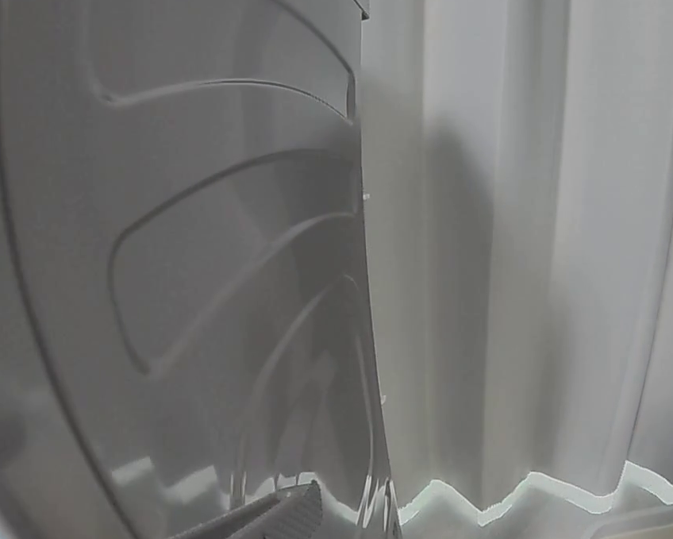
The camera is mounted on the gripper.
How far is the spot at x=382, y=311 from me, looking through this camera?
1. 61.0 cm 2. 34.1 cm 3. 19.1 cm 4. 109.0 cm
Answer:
1
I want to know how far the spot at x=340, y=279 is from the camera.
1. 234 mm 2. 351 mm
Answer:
2
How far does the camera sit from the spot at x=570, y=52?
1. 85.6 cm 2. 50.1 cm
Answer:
2
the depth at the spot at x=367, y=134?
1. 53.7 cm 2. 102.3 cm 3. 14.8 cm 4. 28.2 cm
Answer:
1
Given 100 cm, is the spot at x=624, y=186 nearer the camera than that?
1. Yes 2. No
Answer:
1
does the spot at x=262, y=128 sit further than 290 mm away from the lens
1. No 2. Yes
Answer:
1
